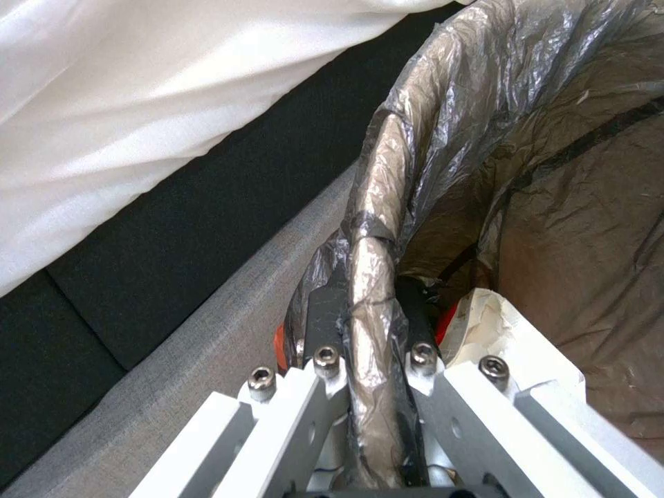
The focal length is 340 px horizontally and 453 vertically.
[request] How do point (326,106) and point (100,189) compare, which is closer to the camera?
[reply] The closer one is point (100,189).
[request] What's the depth to point (80,181), in metres?
[reply] Close to 0.237 m.
[request] Distance of point (76,225) from camera < 0.11 m? Write 1 for yes and 0 for no.
[reply] 0
[request] I need to know which of point (180,198) and point (288,253) is farther from the camera.
[reply] Point (288,253) is the more distant one.
[request] Report the depth value at point (211,245). Report lengths in metres.
[reply] Estimated at 0.354 m.
